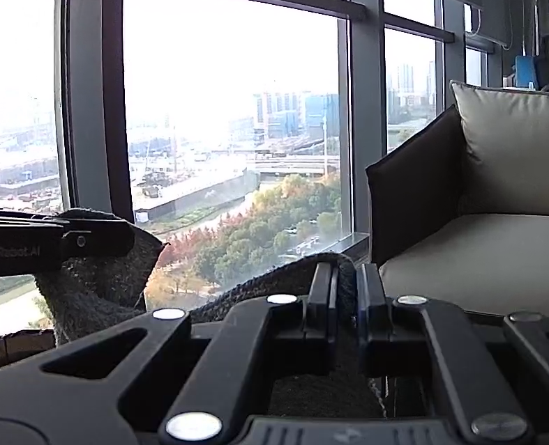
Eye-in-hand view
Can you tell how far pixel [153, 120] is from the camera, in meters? 1.481 meters
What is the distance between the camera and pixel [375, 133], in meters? 2.457 meters
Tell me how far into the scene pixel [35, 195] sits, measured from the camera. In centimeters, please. 123.2 centimeters
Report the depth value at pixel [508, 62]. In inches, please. 191.3 inches
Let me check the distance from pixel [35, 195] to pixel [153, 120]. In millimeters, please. 431 millimeters
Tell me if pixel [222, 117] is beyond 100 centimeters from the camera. yep
